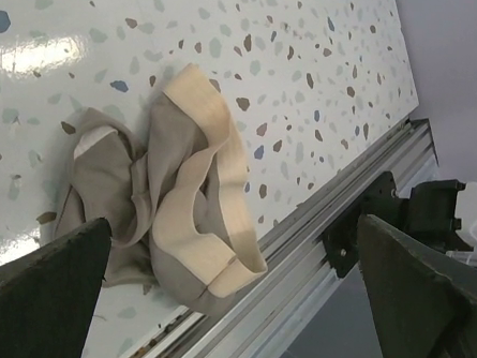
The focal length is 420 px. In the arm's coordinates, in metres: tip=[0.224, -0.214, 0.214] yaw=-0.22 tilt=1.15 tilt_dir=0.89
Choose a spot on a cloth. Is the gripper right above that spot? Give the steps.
Cloth: pixel (170, 199)
Spot straight below the gripper: (37, 210)
Offset right in the image ≈ 0.075 m
Offset up in the image ≈ 0.008 m
Image right, in the arm's axes = (cos(yaw), sin(yaw)) = (cos(-0.22), sin(-0.22)) = (0.976, -0.218)
Image up, in the arm's axes = (-sin(yaw), cos(yaw)) = (0.218, 0.976)
Move = offset right × image right + offset up × image up = 0.075 × (0.976, -0.218) + 0.008 × (0.218, 0.976) = (0.075, -0.009) m
New position = tip + move = (0.224, -0.214) + (0.075, -0.009) = (0.299, -0.223) m
Length of the move = √(0.075² + (-0.009)²) = 0.076 m
Lined up (within 0.02 m)? 0.076 ≥ 0.02, so no
